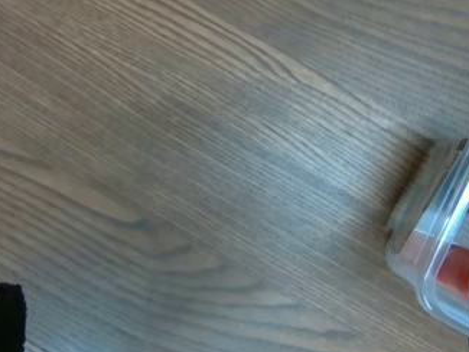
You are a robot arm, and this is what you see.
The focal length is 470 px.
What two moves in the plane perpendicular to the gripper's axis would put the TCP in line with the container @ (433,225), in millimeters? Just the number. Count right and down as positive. 113, 96
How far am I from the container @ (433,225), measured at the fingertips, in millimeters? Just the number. 219
